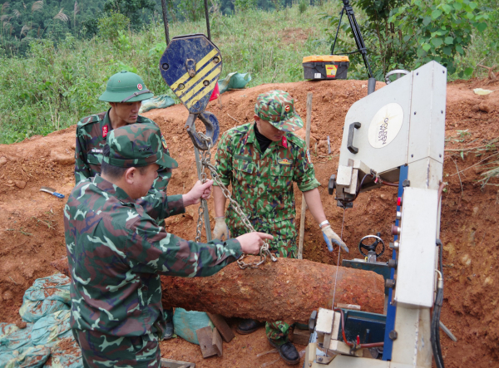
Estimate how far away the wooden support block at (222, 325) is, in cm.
352.3
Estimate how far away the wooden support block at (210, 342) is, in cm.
343.0
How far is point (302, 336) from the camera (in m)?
3.496
